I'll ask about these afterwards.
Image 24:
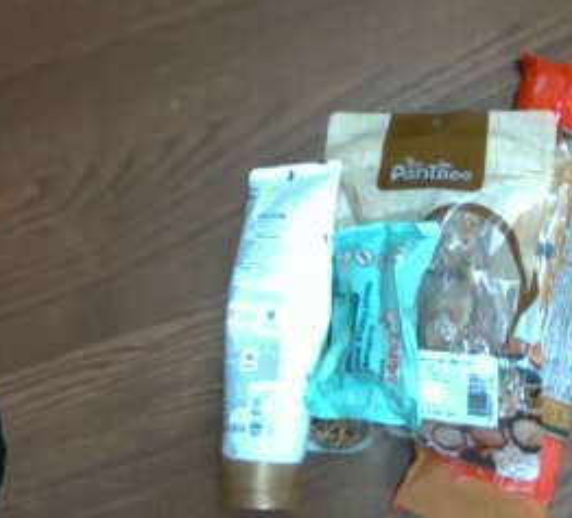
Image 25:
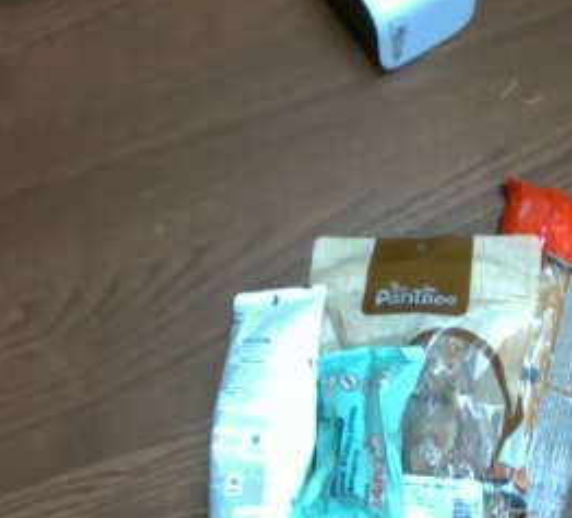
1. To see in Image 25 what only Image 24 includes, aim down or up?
down
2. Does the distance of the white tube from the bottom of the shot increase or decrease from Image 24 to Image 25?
decrease
